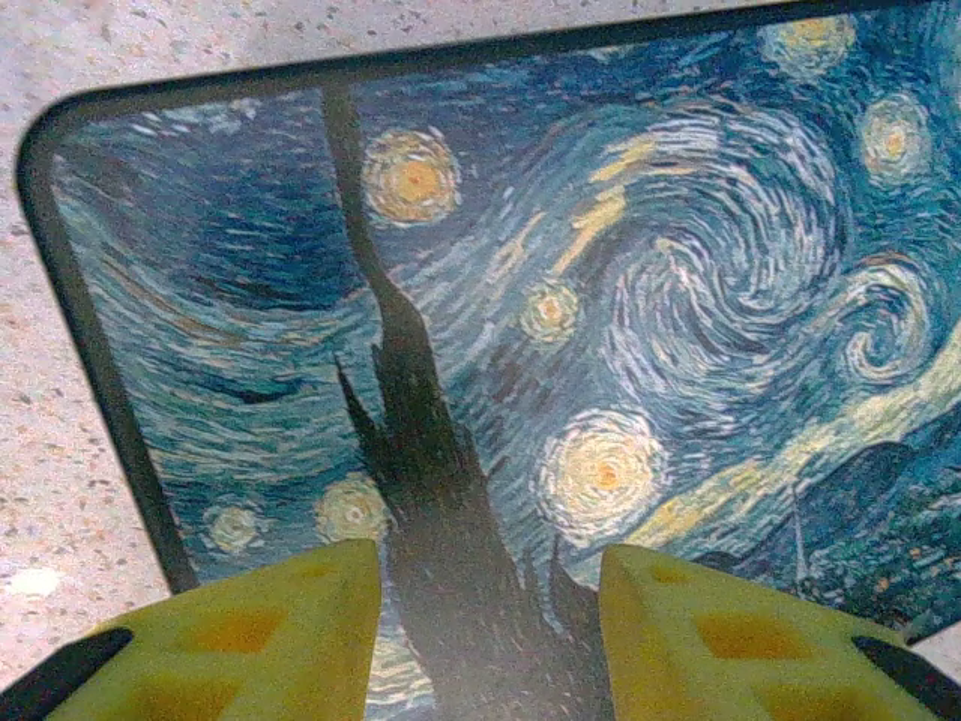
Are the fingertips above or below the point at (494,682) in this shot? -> above
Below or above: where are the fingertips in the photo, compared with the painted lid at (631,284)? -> below
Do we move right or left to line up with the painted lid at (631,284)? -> right
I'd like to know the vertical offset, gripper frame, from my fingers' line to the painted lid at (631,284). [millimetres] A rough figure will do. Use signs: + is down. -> -32
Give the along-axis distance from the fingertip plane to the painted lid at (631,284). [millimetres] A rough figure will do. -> 48
